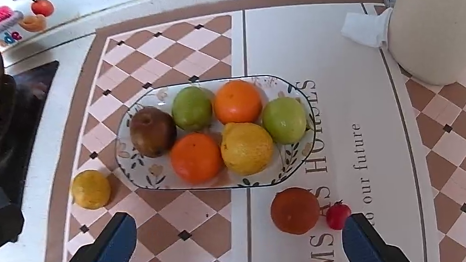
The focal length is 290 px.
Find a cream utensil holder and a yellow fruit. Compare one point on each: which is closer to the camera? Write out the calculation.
Cream utensil holder: at (447, 8), depth ≈ 25.5 cm
Yellow fruit: at (246, 146), depth ≈ 31.6 cm
Comparison: 25.5 < 31.6
Closer to the camera: cream utensil holder
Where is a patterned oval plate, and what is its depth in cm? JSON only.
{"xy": [148, 173], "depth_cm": 38.0}
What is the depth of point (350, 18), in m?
0.434
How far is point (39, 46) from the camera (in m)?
0.567
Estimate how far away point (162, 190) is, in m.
0.380
